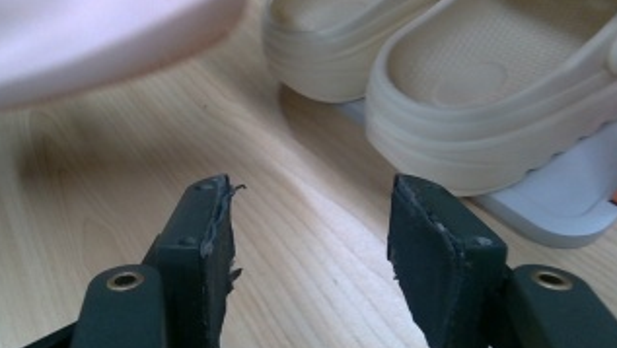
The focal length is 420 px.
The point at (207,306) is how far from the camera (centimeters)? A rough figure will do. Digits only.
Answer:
7
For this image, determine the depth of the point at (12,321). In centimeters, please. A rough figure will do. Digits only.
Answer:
23
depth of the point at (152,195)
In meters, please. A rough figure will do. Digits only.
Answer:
0.27
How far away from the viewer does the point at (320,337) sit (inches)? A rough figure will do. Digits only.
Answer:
8
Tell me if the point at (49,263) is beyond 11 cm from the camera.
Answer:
Yes
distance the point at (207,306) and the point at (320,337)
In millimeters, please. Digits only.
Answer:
138
